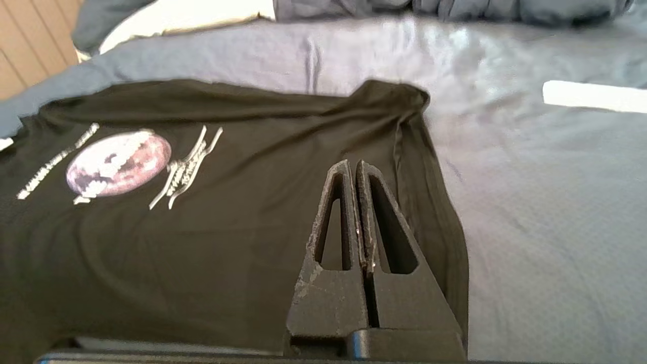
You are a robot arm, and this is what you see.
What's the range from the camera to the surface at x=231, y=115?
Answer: I'd estimate 44.2 centimeters.
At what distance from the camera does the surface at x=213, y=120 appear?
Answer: Around 44.5 centimeters.
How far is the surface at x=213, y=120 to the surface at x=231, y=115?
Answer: About 2.7 centimeters, straight-line.
